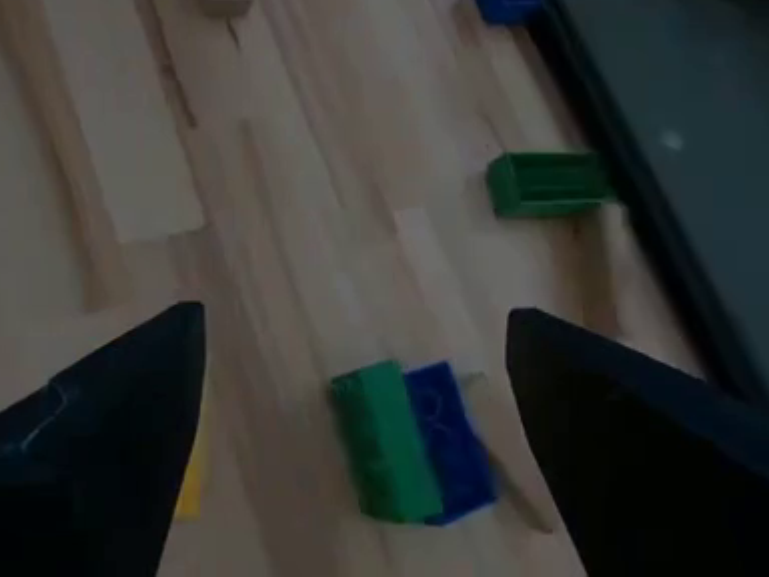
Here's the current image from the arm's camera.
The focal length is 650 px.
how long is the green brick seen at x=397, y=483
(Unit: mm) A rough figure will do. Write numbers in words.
sixty-two millimetres
